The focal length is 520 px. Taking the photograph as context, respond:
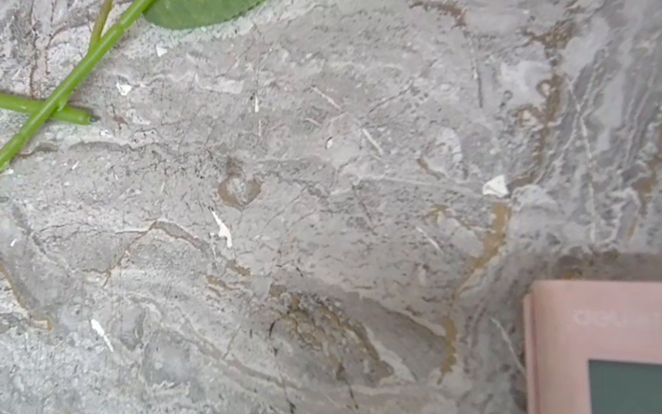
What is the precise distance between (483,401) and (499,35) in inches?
3.93

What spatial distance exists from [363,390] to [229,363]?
0.137ft

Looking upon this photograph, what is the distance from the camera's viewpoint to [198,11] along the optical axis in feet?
0.625

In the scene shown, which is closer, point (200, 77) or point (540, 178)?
point (540, 178)

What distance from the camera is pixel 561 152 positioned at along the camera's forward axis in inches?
6.38

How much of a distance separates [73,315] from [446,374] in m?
0.126

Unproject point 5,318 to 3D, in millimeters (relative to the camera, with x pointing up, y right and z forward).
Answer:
(-40, -126, 177)

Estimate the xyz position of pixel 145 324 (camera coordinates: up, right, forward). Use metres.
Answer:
(-0.038, -0.064, 0.168)

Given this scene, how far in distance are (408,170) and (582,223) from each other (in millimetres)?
46

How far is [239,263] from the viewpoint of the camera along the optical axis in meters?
0.168

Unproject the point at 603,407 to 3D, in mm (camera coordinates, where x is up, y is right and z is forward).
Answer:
(-42, 58, 131)

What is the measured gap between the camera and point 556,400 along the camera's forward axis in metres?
0.134

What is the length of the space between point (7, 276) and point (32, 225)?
21 mm

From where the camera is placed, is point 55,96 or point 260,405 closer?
point 260,405

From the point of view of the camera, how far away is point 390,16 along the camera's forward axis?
0.181 metres

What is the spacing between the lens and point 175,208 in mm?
177

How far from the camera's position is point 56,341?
6.75 inches

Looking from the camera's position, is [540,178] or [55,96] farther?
[55,96]

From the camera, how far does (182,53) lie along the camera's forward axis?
19.3 cm

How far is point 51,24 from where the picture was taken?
0.684ft

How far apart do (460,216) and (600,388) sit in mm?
52
